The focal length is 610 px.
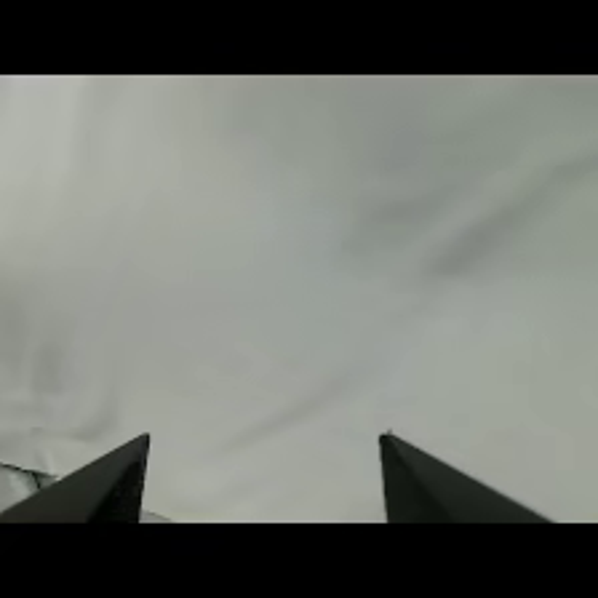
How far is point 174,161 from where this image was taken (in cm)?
28.2

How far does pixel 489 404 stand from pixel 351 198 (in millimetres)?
93

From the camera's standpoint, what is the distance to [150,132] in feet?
0.935

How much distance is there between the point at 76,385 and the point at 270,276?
175 millimetres

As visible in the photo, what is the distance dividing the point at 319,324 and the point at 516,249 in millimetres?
86

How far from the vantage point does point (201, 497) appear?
13.41 inches

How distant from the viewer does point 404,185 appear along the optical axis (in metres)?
0.222

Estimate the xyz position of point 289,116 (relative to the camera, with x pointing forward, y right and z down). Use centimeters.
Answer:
(24.1, 1.2, -8.5)

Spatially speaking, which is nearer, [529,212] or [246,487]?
[529,212]

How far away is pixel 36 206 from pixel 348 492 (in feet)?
0.768

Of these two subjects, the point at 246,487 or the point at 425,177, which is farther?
the point at 246,487

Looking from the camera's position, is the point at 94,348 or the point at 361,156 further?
the point at 94,348

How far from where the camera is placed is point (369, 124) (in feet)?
0.733

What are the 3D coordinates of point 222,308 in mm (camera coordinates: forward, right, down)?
(290, -17, -11)

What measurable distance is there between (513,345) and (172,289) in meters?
0.163

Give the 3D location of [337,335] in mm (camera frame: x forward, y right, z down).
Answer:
(257, 33, 1)

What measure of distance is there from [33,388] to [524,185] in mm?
331

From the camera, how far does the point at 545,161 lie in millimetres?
193

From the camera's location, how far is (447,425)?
0.784 feet

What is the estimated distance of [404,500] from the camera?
0.174m

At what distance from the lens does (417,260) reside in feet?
0.744
